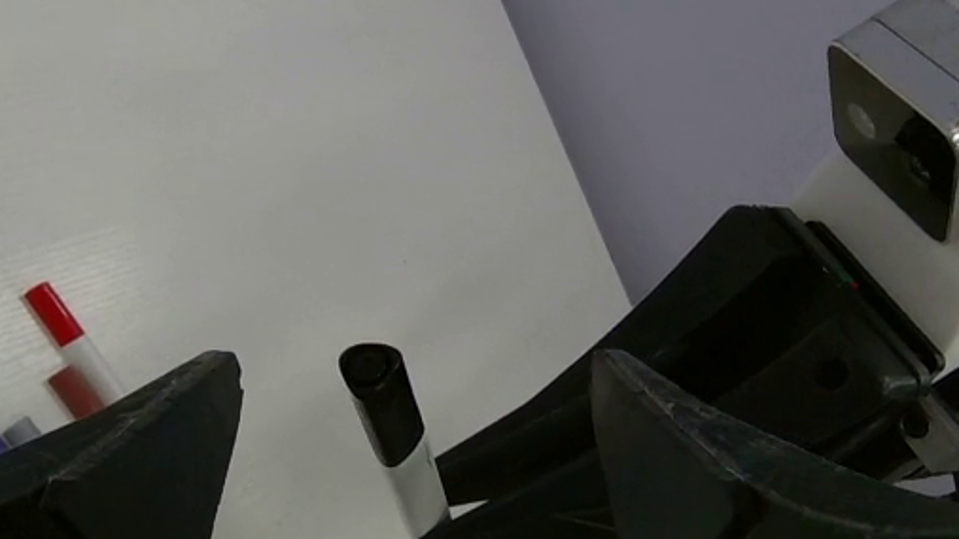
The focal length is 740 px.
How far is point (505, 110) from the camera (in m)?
0.682
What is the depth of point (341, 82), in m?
0.531
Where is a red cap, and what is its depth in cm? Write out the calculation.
Position in the image: (44, 299)
Endpoints: (34, 288), (72, 340)
Size in pixels = sqrt((72 - 34)^2 + (340 - 288)^2) = 64 px
Actual size ≈ 2.9 cm
Depth = focal length * actual size / size in pixels = 740 * 2.9 / 64 = 33.5 cm
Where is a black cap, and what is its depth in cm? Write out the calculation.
Position in the image: (371, 365)
Endpoints: (360, 412), (411, 391)
Size in pixels = sqrt((411 - 360)^2 + (412 - 391)^2) = 55 px
Actual size ≈ 1.1 cm
Depth = focal length * actual size / size in pixels = 740 * 1.1 / 55 = 14.8 cm
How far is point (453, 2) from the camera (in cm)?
66.3
